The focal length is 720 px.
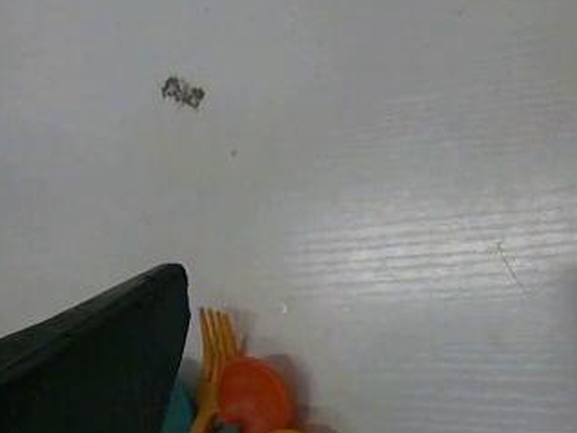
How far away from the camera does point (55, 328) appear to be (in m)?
0.115

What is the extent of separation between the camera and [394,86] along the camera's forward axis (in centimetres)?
29.7

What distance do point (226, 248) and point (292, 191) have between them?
45 mm

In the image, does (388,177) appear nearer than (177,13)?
Yes

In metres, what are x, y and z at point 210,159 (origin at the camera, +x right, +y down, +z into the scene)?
(-0.037, -0.028, 0.356)

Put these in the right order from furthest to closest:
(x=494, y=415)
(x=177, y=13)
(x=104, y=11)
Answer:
(x=104, y=11) → (x=177, y=13) → (x=494, y=415)

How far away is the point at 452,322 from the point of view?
27.6 cm

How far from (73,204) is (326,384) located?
0.186m

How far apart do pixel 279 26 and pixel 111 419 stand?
0.807 ft

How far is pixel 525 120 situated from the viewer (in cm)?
26.1

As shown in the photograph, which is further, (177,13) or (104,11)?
(104,11)

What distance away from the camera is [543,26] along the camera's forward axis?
25.8 cm

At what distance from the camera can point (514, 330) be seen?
260 mm

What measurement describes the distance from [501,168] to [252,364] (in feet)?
0.450

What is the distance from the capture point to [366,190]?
0.991 feet

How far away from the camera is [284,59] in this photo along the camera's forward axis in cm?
33.2

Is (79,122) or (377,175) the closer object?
(377,175)

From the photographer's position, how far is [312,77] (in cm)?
32.2

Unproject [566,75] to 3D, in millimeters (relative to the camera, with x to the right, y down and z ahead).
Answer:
(103, -53, 252)

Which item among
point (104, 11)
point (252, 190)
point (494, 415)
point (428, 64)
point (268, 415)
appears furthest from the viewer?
point (104, 11)

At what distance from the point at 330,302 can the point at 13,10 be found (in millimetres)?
284

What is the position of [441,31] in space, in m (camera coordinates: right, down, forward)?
(0.062, -0.076, 0.284)

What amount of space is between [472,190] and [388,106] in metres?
0.053
